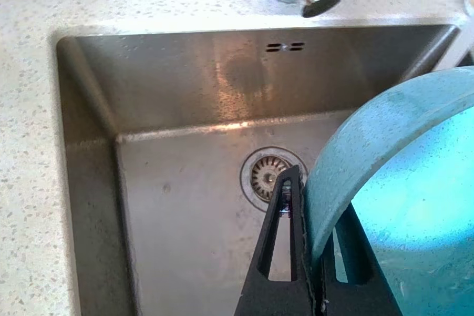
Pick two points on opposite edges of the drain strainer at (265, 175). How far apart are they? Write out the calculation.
Actual size ~ 10.9 cm
Endpoints: (244, 194), (292, 153)
Size in pixels = sqrt((292 - 244)**2 + (194 - 153)**2) = 63 px
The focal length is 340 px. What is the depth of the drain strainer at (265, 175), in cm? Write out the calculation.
Depth = focal length * actual size / size in pixels = 340 * 10.9 / 63 = 58.8 cm
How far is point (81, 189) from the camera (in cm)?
33.1
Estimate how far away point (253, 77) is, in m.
0.468
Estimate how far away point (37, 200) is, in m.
0.279
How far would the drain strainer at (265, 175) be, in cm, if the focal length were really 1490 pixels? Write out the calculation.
Depth = focal length * actual size / size in pixels = 1490 * 10.9 / 63 = 257.8 cm
